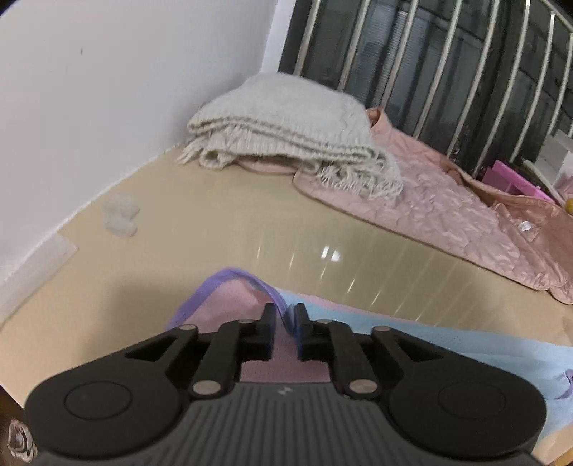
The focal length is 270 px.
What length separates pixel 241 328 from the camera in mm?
98

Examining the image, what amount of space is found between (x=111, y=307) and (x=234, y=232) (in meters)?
0.134

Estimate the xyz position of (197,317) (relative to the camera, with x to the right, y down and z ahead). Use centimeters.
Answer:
(-5.9, 5.0, 16.8)

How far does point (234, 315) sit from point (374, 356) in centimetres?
11.3

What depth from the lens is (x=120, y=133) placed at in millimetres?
247

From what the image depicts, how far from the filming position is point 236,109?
1.144ft

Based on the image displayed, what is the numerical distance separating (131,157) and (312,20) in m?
0.633

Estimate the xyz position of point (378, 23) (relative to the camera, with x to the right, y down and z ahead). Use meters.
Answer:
(0.270, -0.636, 0.545)

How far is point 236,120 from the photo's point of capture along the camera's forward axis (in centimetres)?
34.2

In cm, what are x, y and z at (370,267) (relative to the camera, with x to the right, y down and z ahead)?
(8.3, 2.4, 25.5)

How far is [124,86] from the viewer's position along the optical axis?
0.219m

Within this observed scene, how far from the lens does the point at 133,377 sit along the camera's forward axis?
56mm

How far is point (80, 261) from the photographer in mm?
173

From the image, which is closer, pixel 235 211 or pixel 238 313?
pixel 238 313

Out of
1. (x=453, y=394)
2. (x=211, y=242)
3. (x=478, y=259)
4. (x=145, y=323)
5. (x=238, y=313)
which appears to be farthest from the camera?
(x=478, y=259)

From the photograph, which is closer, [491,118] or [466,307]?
[466,307]

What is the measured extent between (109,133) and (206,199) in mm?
139

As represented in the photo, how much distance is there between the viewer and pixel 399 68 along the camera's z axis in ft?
1.937

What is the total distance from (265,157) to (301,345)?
0.335 m

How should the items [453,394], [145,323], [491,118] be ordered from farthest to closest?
[491,118]
[145,323]
[453,394]

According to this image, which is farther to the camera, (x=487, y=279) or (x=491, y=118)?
(x=491, y=118)

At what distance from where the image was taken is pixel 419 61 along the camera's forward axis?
1.955 feet

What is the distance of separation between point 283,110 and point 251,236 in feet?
0.740
